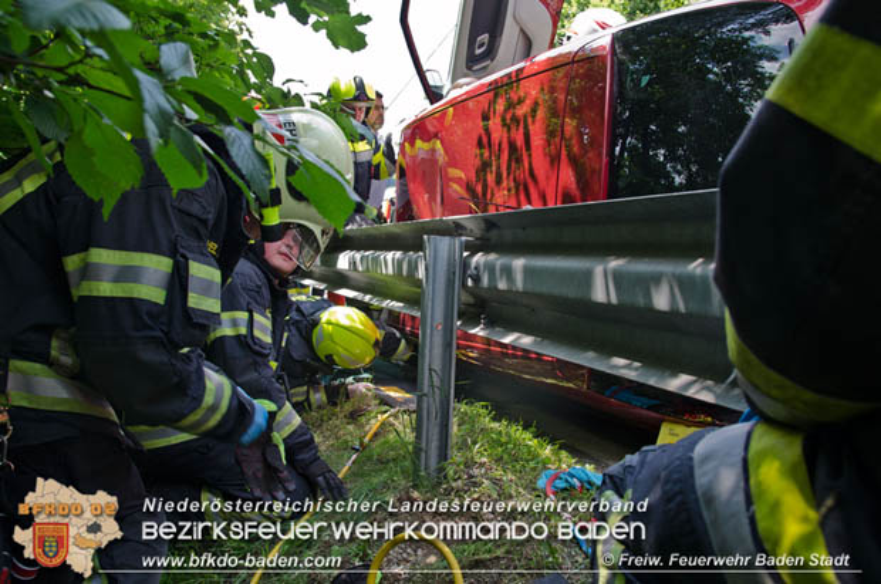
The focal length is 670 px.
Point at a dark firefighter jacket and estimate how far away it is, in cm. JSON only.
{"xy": [259, 347], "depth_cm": 136.2}
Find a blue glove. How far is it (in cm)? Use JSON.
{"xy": [263, 455], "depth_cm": 124.7}
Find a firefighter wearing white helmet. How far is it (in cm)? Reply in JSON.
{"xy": [263, 324], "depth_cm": 138.6}
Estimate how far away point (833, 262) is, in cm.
48.2
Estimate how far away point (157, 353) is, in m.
0.944
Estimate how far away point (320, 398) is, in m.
1.893
